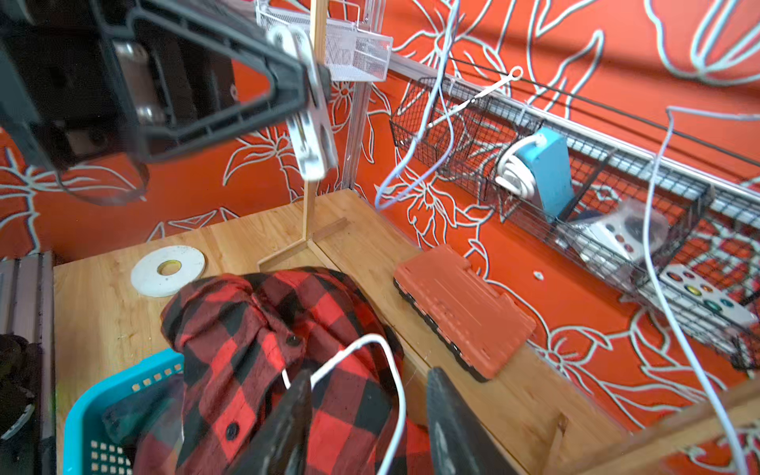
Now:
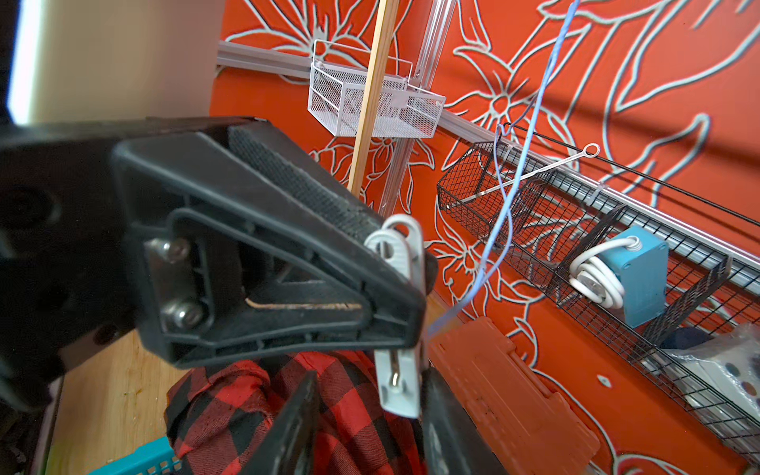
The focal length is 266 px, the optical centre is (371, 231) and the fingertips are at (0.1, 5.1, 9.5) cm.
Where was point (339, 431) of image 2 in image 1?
[318, 321]
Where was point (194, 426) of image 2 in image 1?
[190, 321]
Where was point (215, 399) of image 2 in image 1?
[205, 301]
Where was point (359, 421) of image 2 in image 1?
[333, 314]
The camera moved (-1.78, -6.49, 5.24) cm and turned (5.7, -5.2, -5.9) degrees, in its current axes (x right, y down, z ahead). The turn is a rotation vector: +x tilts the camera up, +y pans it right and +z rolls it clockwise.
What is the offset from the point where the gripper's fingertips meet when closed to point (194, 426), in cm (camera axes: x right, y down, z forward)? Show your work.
Match in image 1: (190, 321)
Lens distortion: small
With the camera's turn undone = (190, 321) rotated by (-5.7, 5.2, 5.9) degrees = (209, 328)
Parallax in y = 328 - 426 = -98 px
Pixels from centre = 328 - 231 = 97 px
Depth = (focal length × move down - pixels from centre × move ahead) / parallax = (266 × (-6.49) - 97 × 5.24) / (-98) = (-1726.34 - 508.28) / (-98) = -2234.62 / (-98) = 22.8 cm
Right of the camera ≈ -15.1 cm
Down from the camera ≈ 15.5 cm
From the fingertips = (right, down, depth) - fingertips = (-15.1, 15.5, 22.8) - (0.1, 5.1, 9.5) = (-15.2, 10.4, 13.3) cm
Between the fingers? no
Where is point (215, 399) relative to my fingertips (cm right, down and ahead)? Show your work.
Match in image 1: (205, 301)
Lens distortion: small
With the camera's turn undone = (205, 301) rotated by (-5.7, 5.2, 5.9) degrees = (225, 310)
Parallax in y = 310 - 399 = -89 px
Pixels from centre = 310 - 231 = 79 px
Depth = (focal length × move down - pixels from centre × move ahead) / parallax = (266 × (-6.49) - 79 × 5.24) / (-89) = (-1726.34 - 413.96) / (-89) = -2140.3 / (-89) = 24.0 cm
Right of the camera ≈ -14.1 cm
Down from the camera ≈ 14.1 cm
From the fingertips = (right, down, depth) - fingertips = (-14.1, 14.1, 24.0) - (0.1, 5.1, 9.5) = (-14.2, 9.0, 14.5) cm
Between the fingers? no
